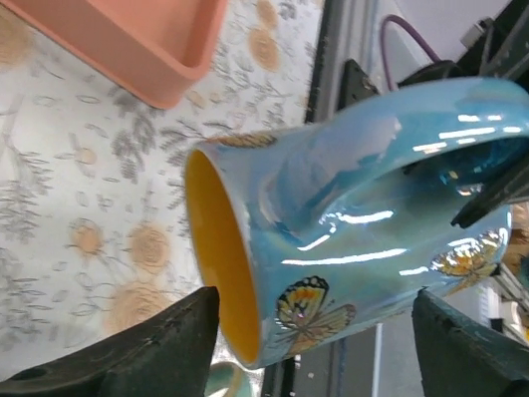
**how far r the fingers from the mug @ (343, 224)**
About 3.8 centimeters.

